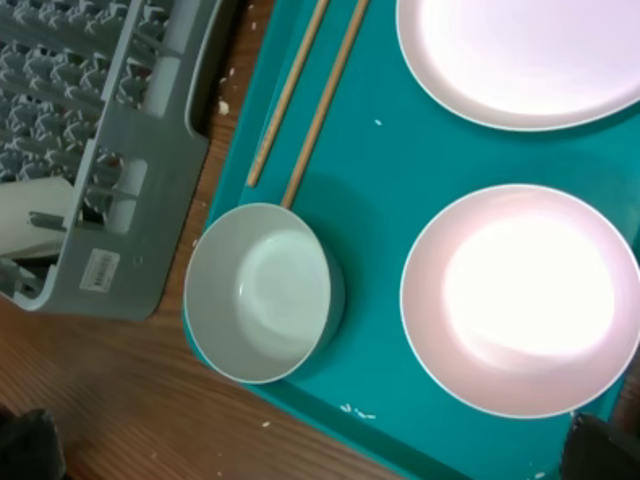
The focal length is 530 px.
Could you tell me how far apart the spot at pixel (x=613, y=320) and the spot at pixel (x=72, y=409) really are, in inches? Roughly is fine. It's about 18 inches.
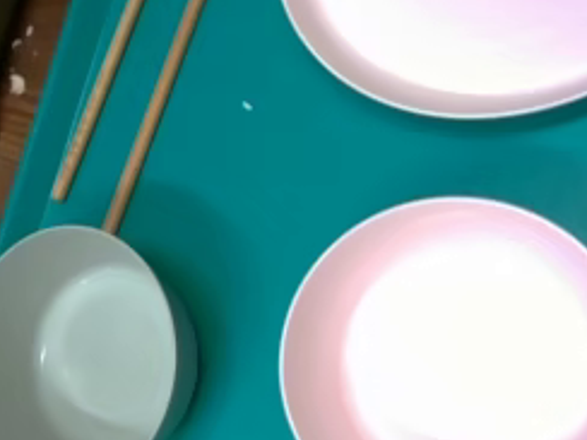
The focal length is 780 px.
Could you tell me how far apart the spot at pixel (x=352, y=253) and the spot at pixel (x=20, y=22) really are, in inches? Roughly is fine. It's about 10 inches.
